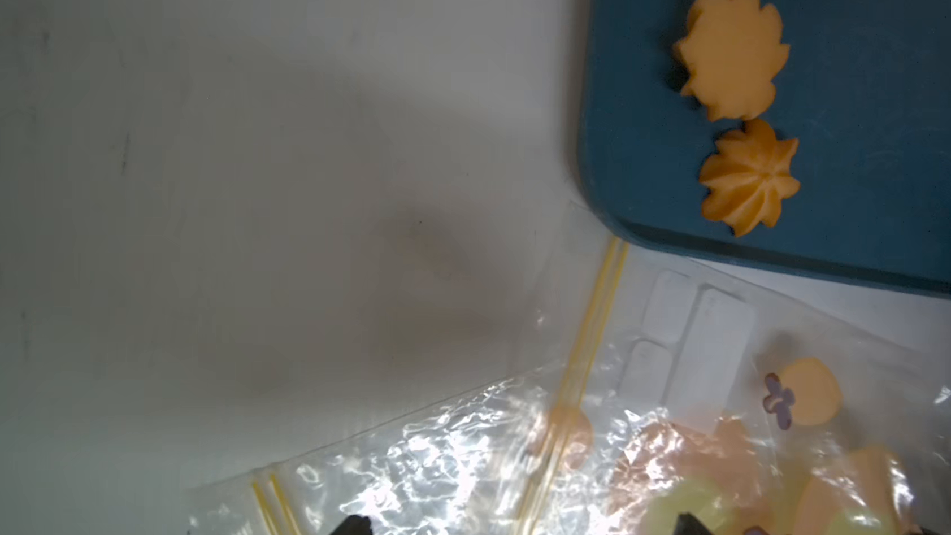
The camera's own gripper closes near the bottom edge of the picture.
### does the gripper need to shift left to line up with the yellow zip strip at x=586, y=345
No

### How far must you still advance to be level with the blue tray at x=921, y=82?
Roughly 138 millimeters ahead of the tips.

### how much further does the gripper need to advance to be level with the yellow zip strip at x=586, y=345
Still 71 millimeters.

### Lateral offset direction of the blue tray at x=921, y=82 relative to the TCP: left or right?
My answer: right.

